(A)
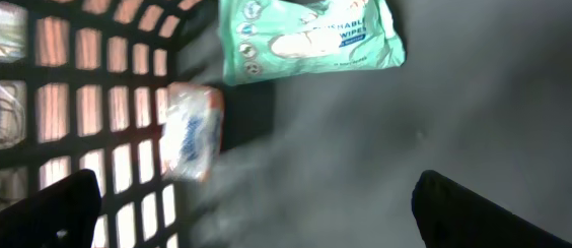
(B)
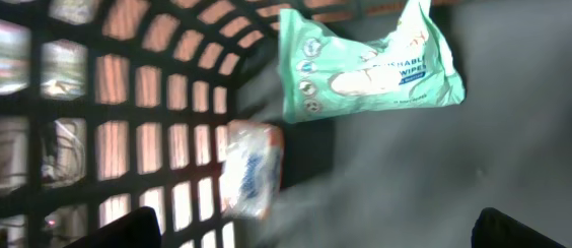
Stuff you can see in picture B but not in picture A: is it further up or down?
up

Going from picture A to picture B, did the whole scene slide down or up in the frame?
down

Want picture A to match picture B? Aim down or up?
up

